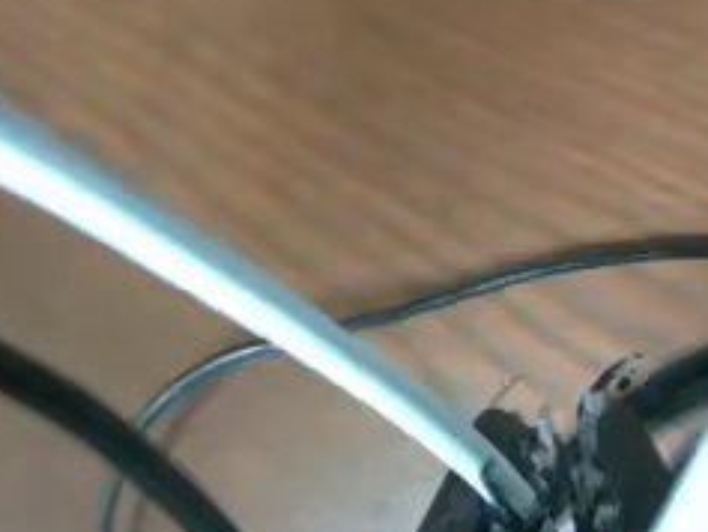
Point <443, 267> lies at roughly 30 cm from the camera.
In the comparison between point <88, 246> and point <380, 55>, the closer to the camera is point <380, 55>.
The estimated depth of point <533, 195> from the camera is 28 cm.
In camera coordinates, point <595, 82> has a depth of 28 cm.
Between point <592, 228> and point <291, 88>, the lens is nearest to point <592, 228>.
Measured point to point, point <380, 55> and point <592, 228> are 9 cm apart.
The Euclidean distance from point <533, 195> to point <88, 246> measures 17 cm.
